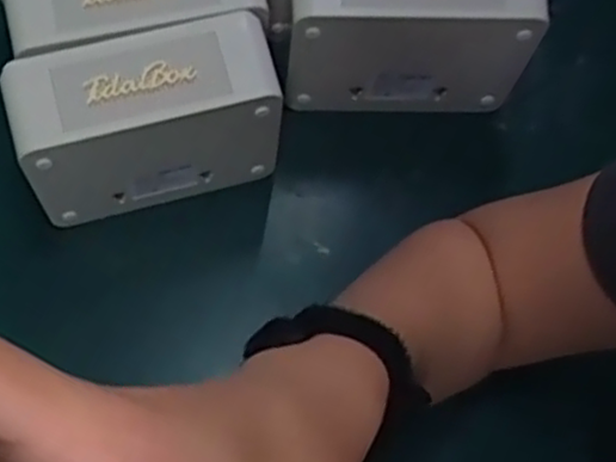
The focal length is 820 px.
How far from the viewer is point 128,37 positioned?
415 millimetres

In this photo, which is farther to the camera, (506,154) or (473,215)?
(506,154)

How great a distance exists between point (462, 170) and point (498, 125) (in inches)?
1.37

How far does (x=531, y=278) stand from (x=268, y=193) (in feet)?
0.649

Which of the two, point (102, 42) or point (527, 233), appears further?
point (102, 42)

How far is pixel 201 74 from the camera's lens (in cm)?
40.9

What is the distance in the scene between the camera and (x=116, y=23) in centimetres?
41.8

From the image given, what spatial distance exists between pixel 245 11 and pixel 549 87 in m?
0.202

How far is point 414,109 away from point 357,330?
0.270 m

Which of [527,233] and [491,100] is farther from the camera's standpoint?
[491,100]

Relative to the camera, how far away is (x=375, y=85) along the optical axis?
497 millimetres

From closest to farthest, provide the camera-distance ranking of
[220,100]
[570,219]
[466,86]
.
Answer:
[570,219] → [220,100] → [466,86]

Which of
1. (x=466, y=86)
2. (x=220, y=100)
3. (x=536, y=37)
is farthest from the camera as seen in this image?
(x=466, y=86)

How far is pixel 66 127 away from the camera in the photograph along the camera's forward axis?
0.395m

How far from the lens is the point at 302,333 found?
0.273 meters

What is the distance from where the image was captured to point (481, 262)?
0.375 m

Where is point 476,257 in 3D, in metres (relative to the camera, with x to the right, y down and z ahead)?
(0.076, 0.012, 0.376)

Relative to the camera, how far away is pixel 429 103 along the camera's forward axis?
1.696 ft

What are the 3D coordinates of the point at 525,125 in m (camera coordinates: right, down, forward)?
(0.135, -0.065, 0.523)

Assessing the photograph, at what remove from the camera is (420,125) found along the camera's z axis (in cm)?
52.2

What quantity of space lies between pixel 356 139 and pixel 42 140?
0.671ft

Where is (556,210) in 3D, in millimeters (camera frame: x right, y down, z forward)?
(110, -9, 372)

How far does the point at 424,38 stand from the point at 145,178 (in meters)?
0.172
